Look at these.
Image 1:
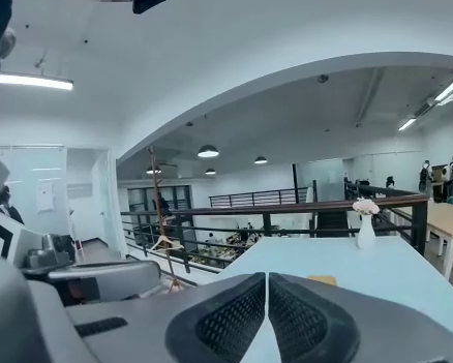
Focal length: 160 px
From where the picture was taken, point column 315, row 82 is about 2.96 meters away.
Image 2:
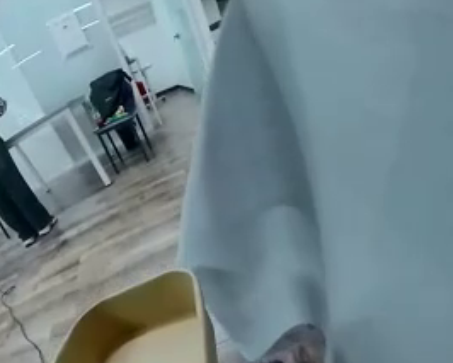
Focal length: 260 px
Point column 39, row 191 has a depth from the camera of 2.73 meters.
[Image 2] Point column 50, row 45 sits 2.53 meters from the camera.
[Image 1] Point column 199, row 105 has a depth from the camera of 1.76 meters.
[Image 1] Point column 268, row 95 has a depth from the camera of 3.70 meters.
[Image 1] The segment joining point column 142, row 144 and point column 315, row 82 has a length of 3.85 meters.
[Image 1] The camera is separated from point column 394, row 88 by 2.16 meters.
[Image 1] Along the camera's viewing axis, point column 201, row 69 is 1.75 meters out.
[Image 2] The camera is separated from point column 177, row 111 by 3.82 meters.
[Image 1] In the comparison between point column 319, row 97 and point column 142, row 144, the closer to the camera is point column 142, row 144.
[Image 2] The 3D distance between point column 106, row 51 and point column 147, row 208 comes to 2.26 meters.
